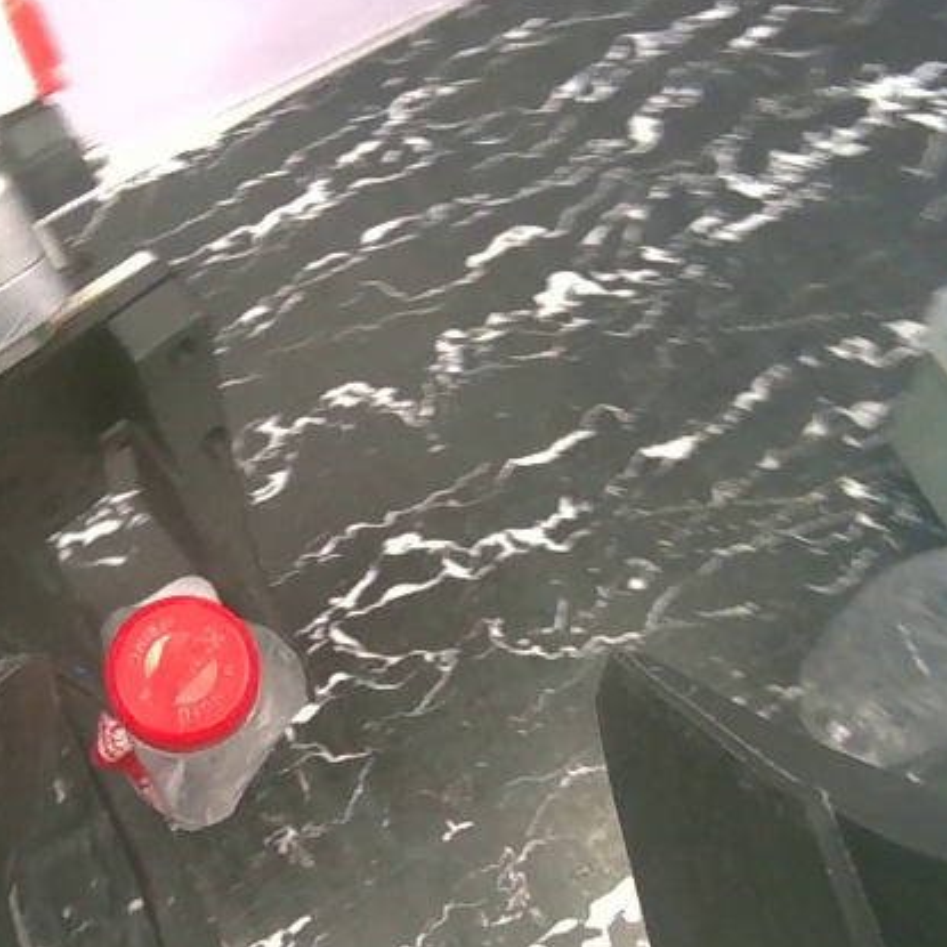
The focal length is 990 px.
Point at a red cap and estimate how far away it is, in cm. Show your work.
Location: (183, 662)
Edge pixels: (107, 684), (258, 663)
Apparent span = √((258 - 107)² + (684 - 663)²) = 152 px
Real span ≈ 3.1 cm
Depth = focal length · real span / apparent span = 990 · 3.1 / 152 = 20.2 cm
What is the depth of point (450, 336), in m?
0.617
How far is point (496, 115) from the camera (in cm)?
68.0
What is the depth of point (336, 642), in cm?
55.3
